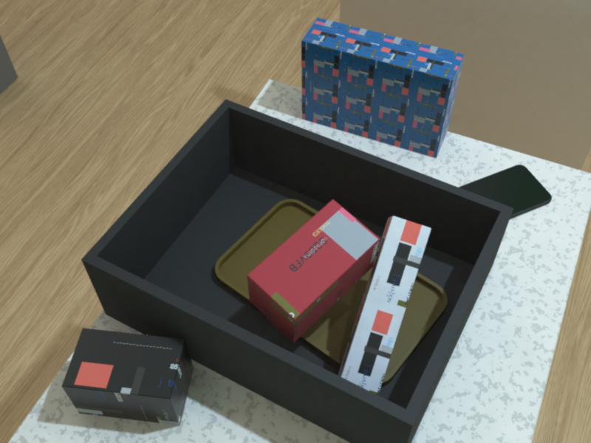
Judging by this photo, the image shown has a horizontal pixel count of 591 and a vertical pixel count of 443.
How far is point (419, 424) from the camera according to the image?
77.2cm

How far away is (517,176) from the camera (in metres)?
0.99

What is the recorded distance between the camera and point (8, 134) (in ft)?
6.87

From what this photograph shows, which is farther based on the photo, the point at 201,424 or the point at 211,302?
the point at 211,302

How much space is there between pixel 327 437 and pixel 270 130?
0.40 metres

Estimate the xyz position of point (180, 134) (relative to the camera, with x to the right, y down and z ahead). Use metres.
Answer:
(-0.343, -0.259, 2.081)

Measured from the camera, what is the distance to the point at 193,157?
35.24 inches

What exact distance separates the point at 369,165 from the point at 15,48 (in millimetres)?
1873

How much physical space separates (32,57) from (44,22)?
0.19 meters

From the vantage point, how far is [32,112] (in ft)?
7.05

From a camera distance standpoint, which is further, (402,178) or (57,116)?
(57,116)

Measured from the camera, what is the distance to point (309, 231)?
2.424 feet

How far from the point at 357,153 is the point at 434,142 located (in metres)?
0.18

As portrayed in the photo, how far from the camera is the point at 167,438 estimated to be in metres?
0.77

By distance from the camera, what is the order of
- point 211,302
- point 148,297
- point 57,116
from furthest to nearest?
point 57,116
point 211,302
point 148,297

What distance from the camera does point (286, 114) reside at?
3.583ft

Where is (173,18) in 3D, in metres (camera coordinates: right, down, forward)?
(-0.427, -0.709, 2.435)
